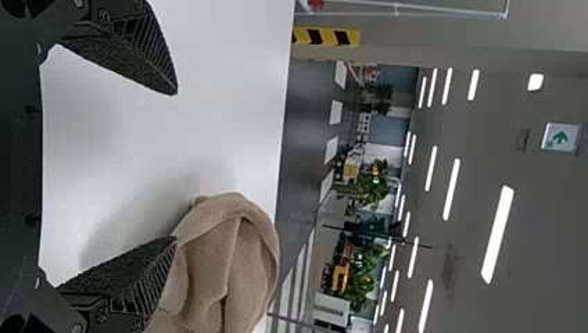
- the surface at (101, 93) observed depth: 0.2 m
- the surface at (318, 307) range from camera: 7.4 m
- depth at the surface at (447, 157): 6.9 m
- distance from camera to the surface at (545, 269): 2.7 m
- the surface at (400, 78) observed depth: 13.1 m
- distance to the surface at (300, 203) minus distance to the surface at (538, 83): 1.6 m
